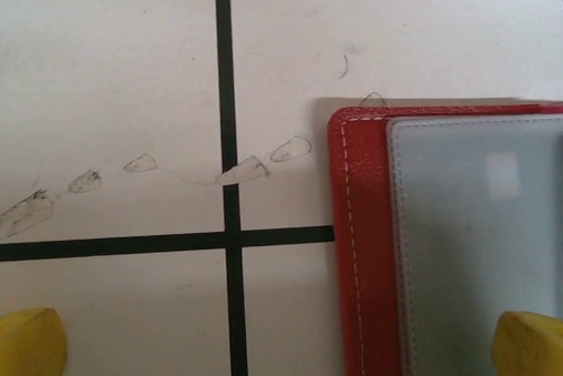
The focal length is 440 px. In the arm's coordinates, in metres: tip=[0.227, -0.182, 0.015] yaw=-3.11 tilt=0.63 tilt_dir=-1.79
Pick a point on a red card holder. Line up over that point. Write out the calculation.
Red card holder: pixel (356, 128)
Where the gripper would land: (271, 324)
Error right in the picture ~ 0.019 m
Error up in the picture ~ 0.045 m
Picture right, in the arm's axes = (cos(yaw), sin(yaw)) = (cos(-3.11), sin(-3.11)) = (-1.000, -0.032)
Picture up, in the arm's axes = (-sin(yaw), cos(yaw)) = (0.032, -1.000)
Move = error right * picture right + error up * picture up = 0.019 * (-1.000, -0.032) + 0.045 * (0.032, -1.000) = (-0.018, -0.046) m
Goal = tip + move = (0.227, -0.182) + (-0.018, -0.046) = (0.209, -0.228) m
Length of the move = sqrt((-0.018)**2 + (-0.046)**2) = 0.049 m
Already lined up (within 0.02 m)? 0.049 >= 0.02, so no
